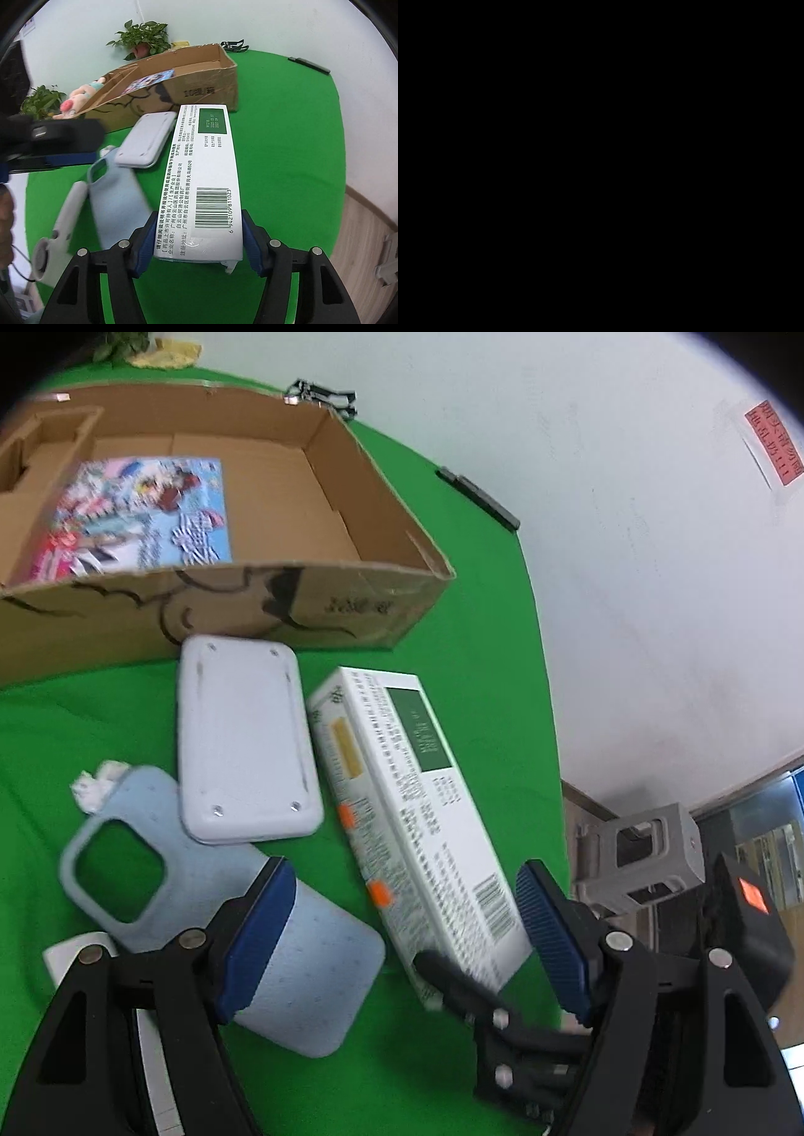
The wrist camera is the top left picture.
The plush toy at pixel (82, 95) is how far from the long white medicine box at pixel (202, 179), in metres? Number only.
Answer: 0.398
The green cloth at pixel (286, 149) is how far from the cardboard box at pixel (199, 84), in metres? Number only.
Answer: 0.164
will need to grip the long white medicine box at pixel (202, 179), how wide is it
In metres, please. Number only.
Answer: 0.063
